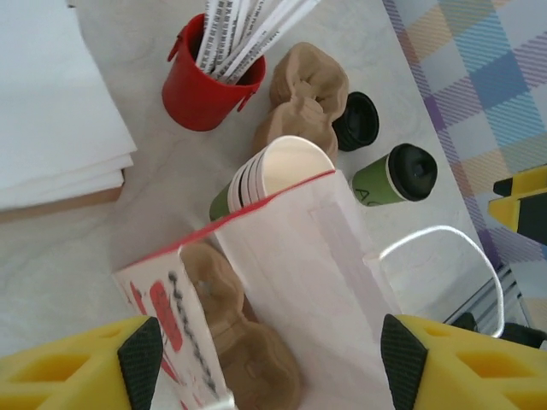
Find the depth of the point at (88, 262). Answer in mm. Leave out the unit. 360
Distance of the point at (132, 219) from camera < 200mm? no
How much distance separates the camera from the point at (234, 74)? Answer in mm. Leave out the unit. 404
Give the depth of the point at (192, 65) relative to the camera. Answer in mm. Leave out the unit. 349
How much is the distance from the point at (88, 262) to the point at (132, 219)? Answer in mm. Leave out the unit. 65
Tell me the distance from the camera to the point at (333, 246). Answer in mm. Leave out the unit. 244
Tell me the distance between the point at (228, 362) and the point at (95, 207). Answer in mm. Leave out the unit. 228
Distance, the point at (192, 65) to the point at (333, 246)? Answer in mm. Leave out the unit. 241
